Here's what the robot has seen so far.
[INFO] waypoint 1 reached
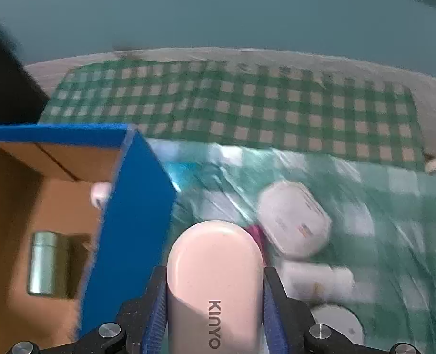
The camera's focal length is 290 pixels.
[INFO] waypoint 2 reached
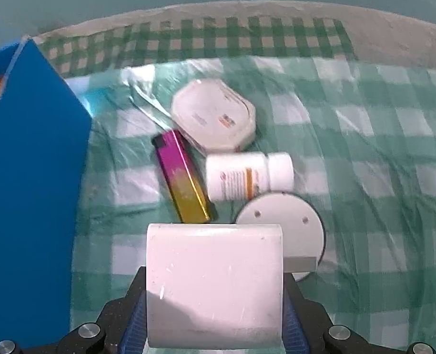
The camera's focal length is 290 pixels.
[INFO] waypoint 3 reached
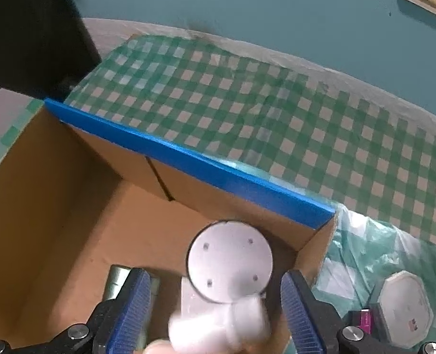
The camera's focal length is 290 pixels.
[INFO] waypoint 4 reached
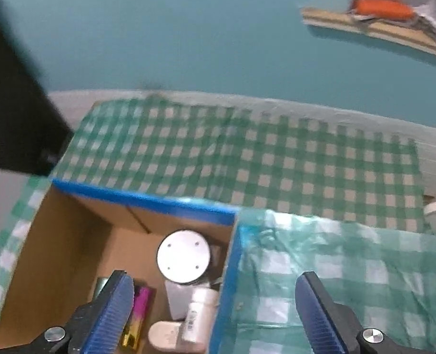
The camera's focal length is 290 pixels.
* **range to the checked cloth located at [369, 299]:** 300 mm.
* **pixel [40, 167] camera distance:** 1142 mm.
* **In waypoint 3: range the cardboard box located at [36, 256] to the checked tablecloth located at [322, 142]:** 633 mm.
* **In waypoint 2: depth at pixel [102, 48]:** 739 mm.
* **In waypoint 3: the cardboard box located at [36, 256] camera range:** 241 mm.
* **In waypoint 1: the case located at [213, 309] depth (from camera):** 94 mm.
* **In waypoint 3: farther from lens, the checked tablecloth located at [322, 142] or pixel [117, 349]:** The checked tablecloth located at [322, 142].
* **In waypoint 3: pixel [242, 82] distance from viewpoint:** 775 mm.
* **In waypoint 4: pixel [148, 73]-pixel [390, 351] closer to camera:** Pixel [390, 351].
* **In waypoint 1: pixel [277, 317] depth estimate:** 82 mm.
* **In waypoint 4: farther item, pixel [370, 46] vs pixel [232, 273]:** Pixel [370, 46].
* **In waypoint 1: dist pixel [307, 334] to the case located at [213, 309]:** 35 mm.
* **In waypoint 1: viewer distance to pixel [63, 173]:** 300 mm.
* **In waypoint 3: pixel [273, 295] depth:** 205 mm.
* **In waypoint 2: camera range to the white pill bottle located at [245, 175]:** 189 mm.
